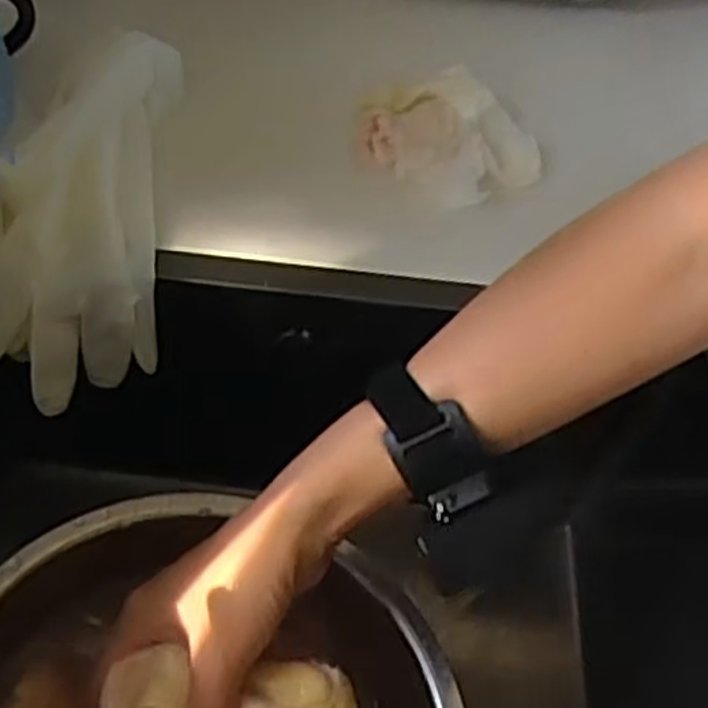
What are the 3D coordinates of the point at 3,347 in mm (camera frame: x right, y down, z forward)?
(-191, -4, 485)

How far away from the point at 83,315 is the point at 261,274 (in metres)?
0.099

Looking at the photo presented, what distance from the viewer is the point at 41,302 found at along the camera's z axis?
0.475 m

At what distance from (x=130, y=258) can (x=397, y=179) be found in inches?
6.32

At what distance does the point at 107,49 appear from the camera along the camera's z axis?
53.8 centimetres

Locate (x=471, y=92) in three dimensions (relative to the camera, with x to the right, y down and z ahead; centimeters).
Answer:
(6.9, -15.7, 56.3)

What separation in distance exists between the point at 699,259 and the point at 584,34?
382 mm

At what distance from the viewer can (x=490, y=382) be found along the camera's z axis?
0.381m

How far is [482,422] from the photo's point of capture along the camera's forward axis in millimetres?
389

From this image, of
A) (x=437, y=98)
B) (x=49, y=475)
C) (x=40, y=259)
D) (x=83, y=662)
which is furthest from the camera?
(x=49, y=475)

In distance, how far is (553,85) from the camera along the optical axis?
70.0cm

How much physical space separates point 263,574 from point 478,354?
0.436ft

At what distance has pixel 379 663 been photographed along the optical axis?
1.970 ft

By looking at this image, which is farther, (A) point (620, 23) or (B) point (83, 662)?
(A) point (620, 23)

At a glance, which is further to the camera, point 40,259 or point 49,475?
point 49,475

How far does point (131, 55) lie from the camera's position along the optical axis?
0.534 m

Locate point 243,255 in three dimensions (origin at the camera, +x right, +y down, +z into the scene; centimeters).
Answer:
(-6.1, -5.4, 50.0)

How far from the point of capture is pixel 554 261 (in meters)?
0.385

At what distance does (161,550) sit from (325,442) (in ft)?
0.611

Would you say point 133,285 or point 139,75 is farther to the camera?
point 139,75

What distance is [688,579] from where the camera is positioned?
17.60 inches

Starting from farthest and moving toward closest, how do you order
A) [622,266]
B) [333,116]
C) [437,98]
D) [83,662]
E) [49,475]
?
[333,116], [49,475], [437,98], [83,662], [622,266]

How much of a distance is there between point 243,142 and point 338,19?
114 millimetres
